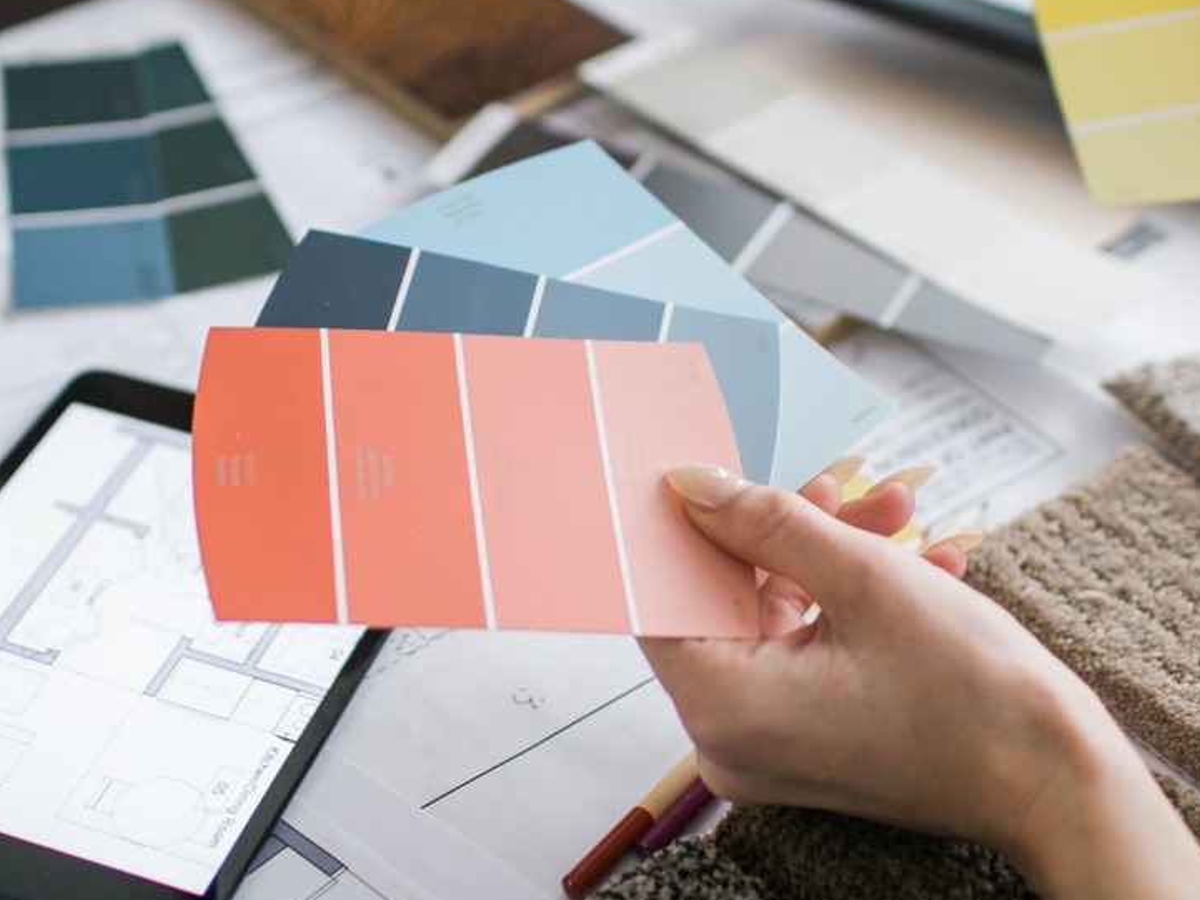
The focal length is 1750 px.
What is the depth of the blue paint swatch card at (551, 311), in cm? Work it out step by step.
Opposite edges: (286, 261), (779, 413)
True size across the line of sight ~ 20.0 cm
Size in the image = sqrt((779 - 286)**2 + (413 - 261)**2) = 516 px
Distance from the camera = focal length * true size / size in the image = 1750 * 20.0 / 516 = 67.8 cm
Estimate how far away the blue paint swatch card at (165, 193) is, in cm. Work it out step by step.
Opposite edges: (10, 239), (292, 239)
True size across the line of sight ~ 14.7 cm
Size in the image = 292 - 10 = 282 px
Distance from the camera = focal length * true size / size in the image = 1750 * 14.7 / 282 = 91.2 cm
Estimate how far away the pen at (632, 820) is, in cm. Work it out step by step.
Opposite edges: (566, 896), (697, 764)
True size across the line of sight ~ 6.7 cm
Size in the image = sqrt((697 - 566)**2 + (896 - 764)**2) = 186 px
Distance from the camera = focal length * true size / size in the image = 1750 * 6.7 / 186 = 63.0 cm
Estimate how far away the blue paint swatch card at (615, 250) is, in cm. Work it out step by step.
Opposite edges: (446, 187), (866, 435)
True size across the line of sight ~ 20.1 cm
Size in the image = sqrt((866 - 446)**2 + (435 - 187)**2) = 488 px
Distance from the camera = focal length * true size / size in the image = 1750 * 20.1 / 488 = 72.1 cm
